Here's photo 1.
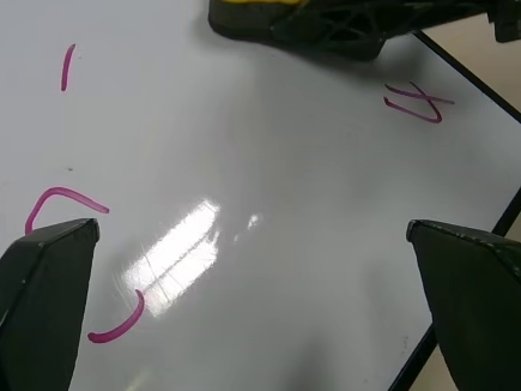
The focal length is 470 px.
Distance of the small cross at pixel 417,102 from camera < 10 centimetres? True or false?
false
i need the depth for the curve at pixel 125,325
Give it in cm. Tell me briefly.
About 12.6 centimetres.
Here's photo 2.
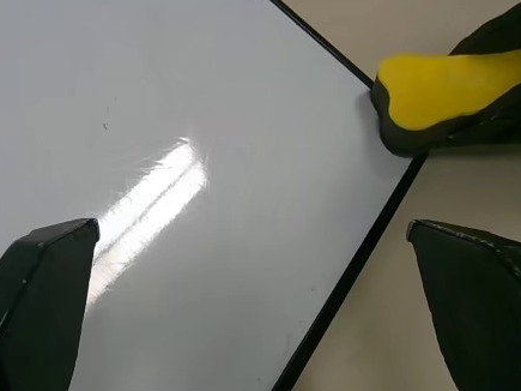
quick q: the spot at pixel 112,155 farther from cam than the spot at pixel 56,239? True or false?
true
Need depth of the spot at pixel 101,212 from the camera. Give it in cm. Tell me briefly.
I'd estimate 13.6 centimetres.
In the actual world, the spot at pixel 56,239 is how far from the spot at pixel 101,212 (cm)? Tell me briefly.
My estimate is 5.8 centimetres.
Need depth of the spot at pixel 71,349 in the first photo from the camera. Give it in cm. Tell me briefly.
I'd say 8.3 centimetres.
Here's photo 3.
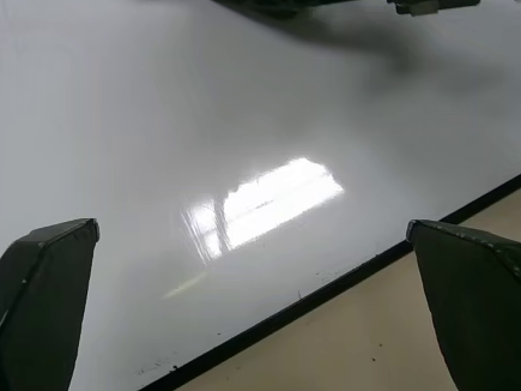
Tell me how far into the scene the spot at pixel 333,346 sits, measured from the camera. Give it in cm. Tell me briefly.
About 16.2 centimetres.
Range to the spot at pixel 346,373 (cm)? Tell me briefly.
Approximately 15.9 centimetres.
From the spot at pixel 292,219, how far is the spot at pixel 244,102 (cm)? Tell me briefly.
Somewhere around 4.9 centimetres.
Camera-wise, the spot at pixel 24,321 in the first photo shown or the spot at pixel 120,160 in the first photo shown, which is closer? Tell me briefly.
The spot at pixel 24,321 in the first photo shown is closest.
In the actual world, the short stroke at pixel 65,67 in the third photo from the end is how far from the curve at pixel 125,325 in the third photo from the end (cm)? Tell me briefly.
I'd say 8.9 centimetres.
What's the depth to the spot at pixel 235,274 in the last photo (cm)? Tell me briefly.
I'd estimate 16.0 centimetres.
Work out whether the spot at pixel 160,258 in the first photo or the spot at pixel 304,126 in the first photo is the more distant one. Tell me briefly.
The farther one is the spot at pixel 304,126 in the first photo.
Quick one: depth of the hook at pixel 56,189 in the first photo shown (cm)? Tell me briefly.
Around 13.6 centimetres.
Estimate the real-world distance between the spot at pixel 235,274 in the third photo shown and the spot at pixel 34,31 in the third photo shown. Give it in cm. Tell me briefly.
They're about 11.5 centimetres apart.
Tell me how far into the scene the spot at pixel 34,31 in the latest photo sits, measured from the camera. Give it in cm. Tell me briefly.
The camera is 16.6 centimetres from the spot at pixel 34,31 in the latest photo.
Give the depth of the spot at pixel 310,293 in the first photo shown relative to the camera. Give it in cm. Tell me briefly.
14.6 centimetres.
